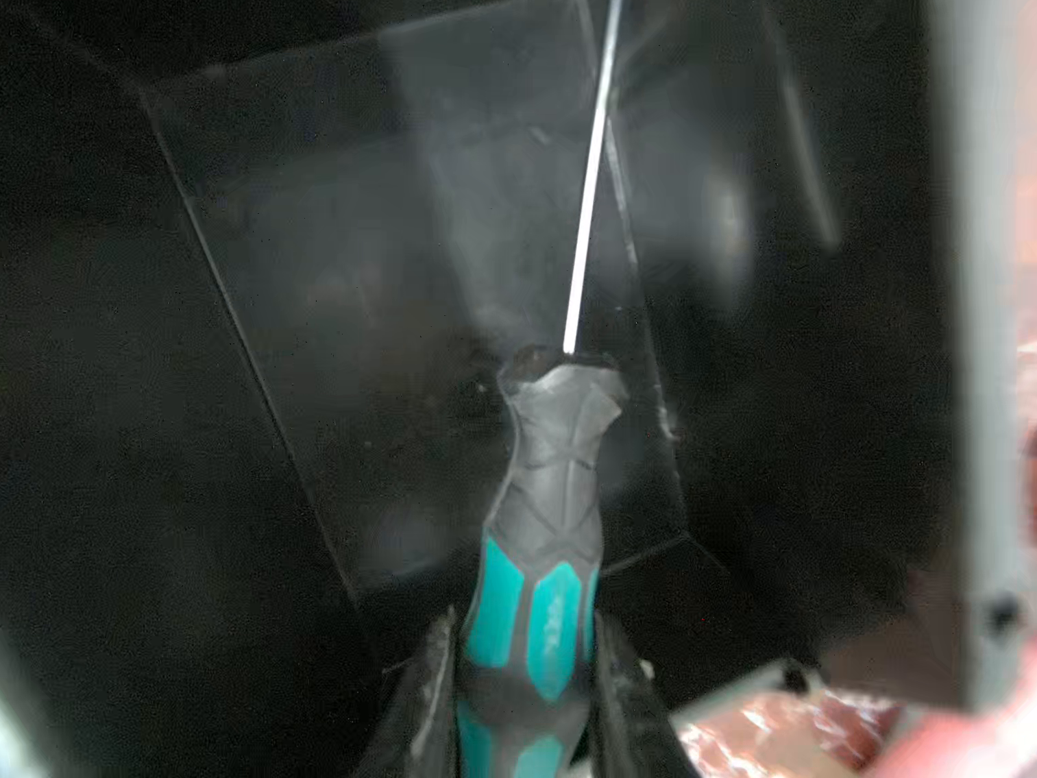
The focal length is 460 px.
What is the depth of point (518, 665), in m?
0.076
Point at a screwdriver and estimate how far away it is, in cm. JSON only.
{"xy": [528, 630], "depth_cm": 7.6}
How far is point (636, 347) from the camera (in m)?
0.132
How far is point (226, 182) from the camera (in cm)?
10.3
